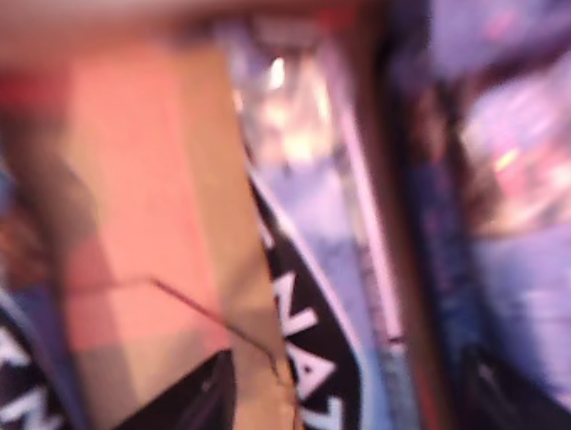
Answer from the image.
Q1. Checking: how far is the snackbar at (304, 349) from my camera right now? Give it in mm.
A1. 123

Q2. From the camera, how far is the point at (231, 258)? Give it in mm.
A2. 139

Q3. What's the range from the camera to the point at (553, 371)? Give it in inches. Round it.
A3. 4

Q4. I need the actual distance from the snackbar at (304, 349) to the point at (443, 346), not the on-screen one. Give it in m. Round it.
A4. 0.02

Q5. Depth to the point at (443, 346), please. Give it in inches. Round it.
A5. 5

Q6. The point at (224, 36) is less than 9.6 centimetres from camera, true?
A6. No.

